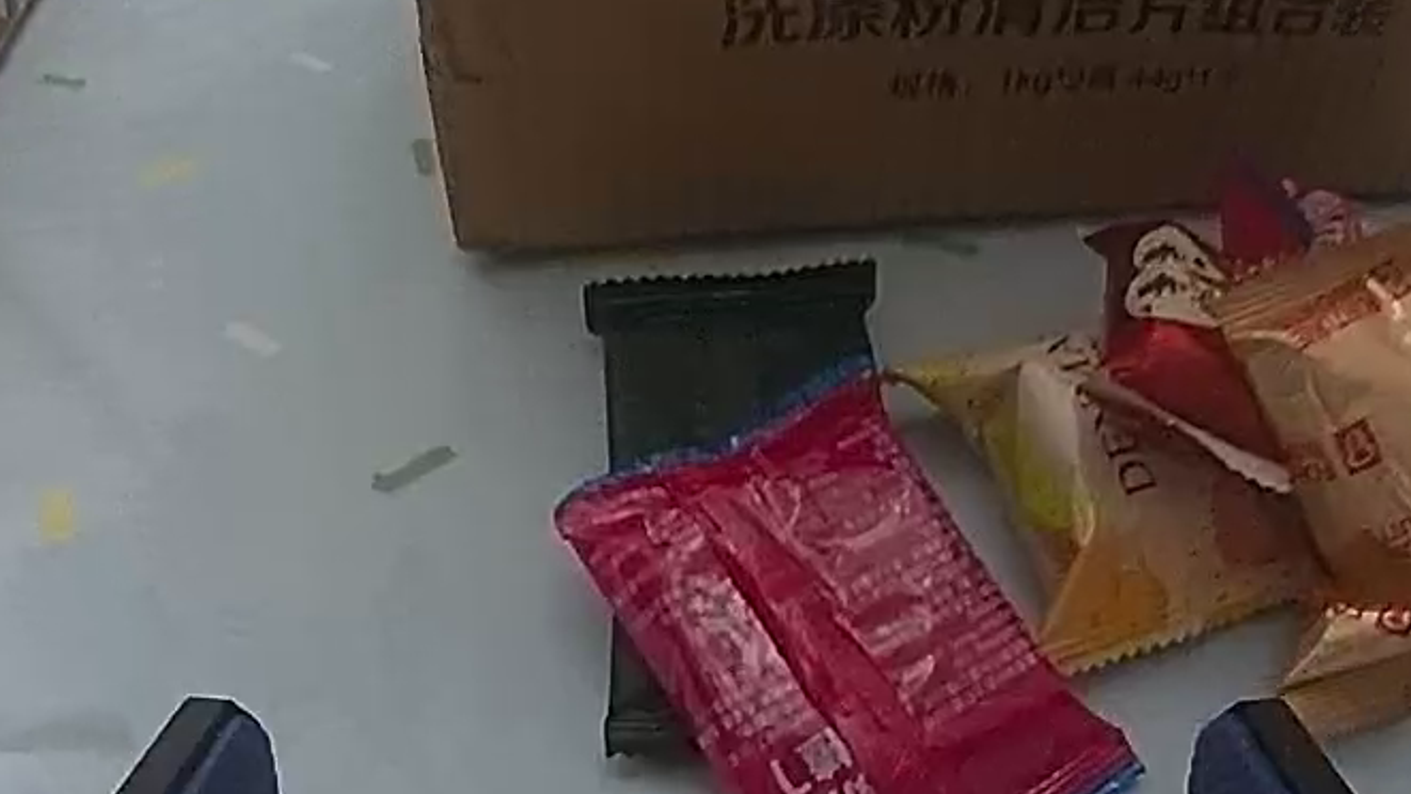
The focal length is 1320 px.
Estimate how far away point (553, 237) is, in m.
0.251
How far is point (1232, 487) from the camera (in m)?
0.193
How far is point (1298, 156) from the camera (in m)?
0.257
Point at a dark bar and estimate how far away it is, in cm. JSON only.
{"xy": [728, 331], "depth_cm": 22.9}
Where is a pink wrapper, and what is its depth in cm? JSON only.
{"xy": [857, 662], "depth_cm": 17.4}
